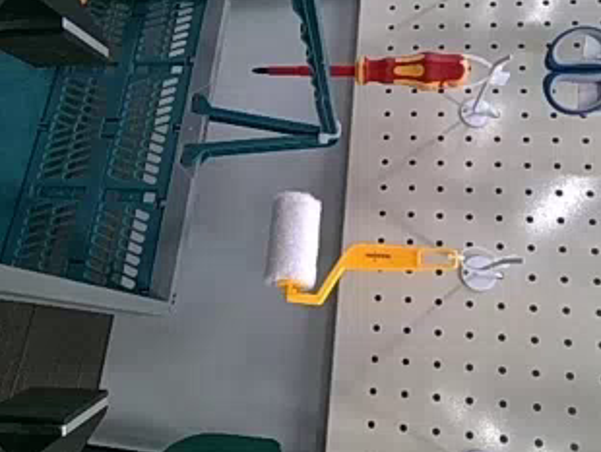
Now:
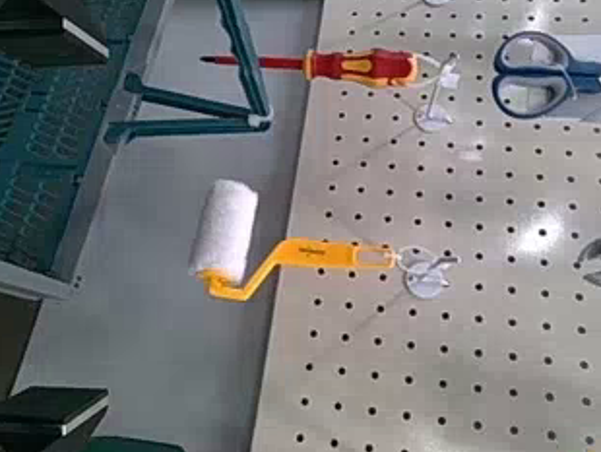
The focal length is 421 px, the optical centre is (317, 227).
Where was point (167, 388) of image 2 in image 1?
[241, 382]
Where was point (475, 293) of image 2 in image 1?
[529, 284]
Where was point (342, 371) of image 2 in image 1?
[405, 361]
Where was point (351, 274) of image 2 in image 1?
[408, 271]
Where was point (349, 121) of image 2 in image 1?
[396, 119]
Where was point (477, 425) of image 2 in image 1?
[537, 407]
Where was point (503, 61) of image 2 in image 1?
[555, 58]
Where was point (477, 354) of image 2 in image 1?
[534, 341]
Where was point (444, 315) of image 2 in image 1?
[500, 305]
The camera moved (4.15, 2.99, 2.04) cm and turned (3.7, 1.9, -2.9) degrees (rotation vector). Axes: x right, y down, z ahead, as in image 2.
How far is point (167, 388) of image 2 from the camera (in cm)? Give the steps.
In image 1: (241, 382)
Lens distortion: small
Without the rotation = (241, 382) rotated by (-3.7, -1.9, 2.9) degrees = (216, 410)
Shift in x = 216 - 167 = 49 px
Pixels from centre = 216 - 317 = -101 px
Depth = (focal length * move right - pixels from centre * move ahead) / shift = (421 * 4.15 - (-101) * 2.04) / 49 = (1747.15 - (-206.04)) / 49 = 1953.19 / 49 = 39.9 cm
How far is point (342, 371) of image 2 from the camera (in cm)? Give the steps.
In image 1: (405, 361)
Lens distortion: small
Without the rotation = (405, 361) rotated by (-3.7, -1.9, 2.9) degrees = (385, 395)
Shift in x = 385 - 342 = 43 px
Pixels from centre = 385 - 317 = 68 px
Depth = (focal length * move right - pixels from centre * move ahead) / shift = (421 * 4.15 - 68 * 2.04) / 43 = (1747.15 - 138.72) / 43 = 1608.43 / 43 = 37.4 cm
